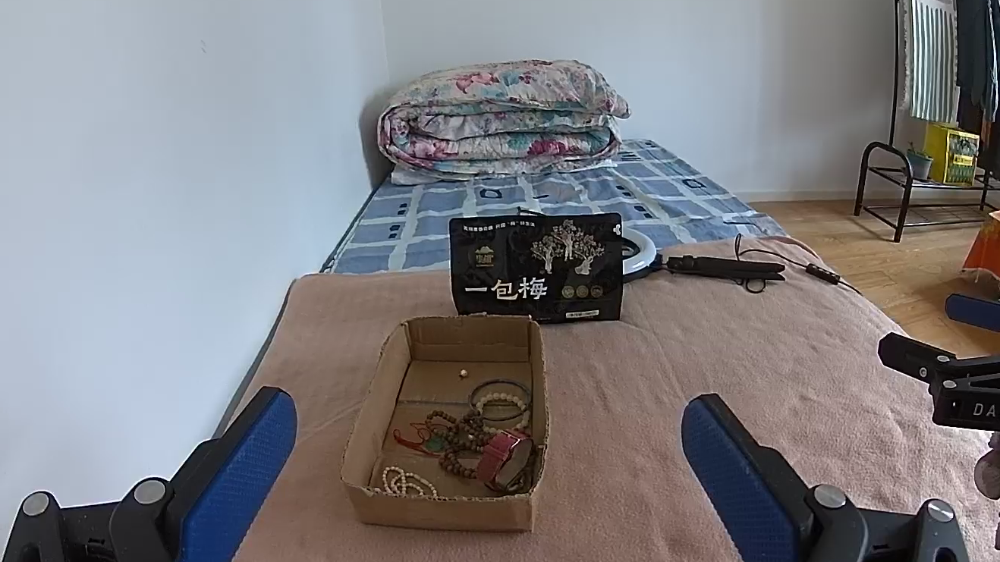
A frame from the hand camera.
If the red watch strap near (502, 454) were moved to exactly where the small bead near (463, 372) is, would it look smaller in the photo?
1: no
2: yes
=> 2
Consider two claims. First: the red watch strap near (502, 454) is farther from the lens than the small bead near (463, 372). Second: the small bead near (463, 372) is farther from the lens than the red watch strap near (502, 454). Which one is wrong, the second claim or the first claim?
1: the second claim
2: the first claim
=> 2
